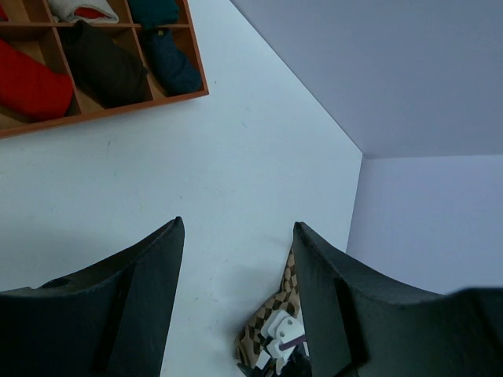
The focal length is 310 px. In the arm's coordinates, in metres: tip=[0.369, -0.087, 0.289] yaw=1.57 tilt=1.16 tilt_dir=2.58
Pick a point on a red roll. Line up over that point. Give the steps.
Red roll: at (39, 93)
Spot straight below the gripper: (49, 206)
Gap right in the picture ≈ -0.023 m
Gap up in the picture ≈ 0.106 m
Picture right, in the arm's axes = (cos(yaw), sin(yaw)) = (cos(1.57), sin(1.57)) = (0.001, 1.000)
Picture up, in the arm's axes = (-sin(yaw), cos(yaw)) = (-1.000, 0.001)
Move = gap right × picture right + gap up × picture up = -0.023 × (0.001, 1.000) + 0.106 × (-1.000, 0.001) = (-0.106, -0.023) m
New position = tip + move = (0.369, -0.087) + (-0.106, -0.023) = (0.263, -0.110) m
Length of the move = √((-0.106)² + (-0.023)²) = 0.108 m
Lined up before the move (within 0.02 m)? 0.108 ≥ 0.02, so no
